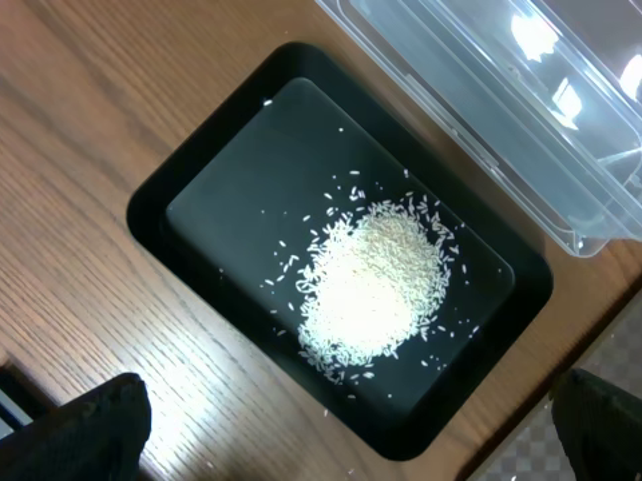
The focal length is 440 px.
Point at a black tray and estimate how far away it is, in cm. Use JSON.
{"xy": [298, 131], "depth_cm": 34.8}
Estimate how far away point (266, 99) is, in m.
0.35
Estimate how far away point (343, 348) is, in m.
0.34
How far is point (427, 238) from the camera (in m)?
0.35
